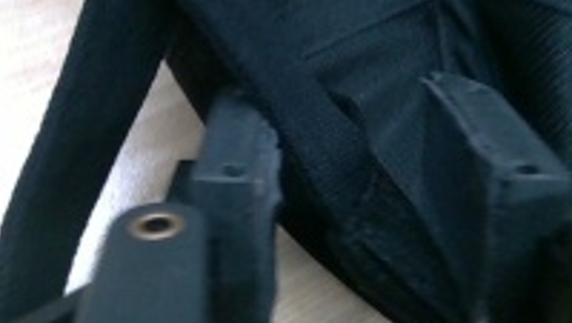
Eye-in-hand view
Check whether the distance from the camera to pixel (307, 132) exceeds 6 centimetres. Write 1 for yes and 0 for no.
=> 1
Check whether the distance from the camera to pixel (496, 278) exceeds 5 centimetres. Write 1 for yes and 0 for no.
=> 1
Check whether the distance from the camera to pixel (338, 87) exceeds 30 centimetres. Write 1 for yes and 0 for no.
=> 0
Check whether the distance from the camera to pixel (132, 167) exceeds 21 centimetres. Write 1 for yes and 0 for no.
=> 0
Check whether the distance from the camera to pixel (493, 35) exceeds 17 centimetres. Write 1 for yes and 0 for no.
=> 0
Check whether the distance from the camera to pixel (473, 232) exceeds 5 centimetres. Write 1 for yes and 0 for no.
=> 1
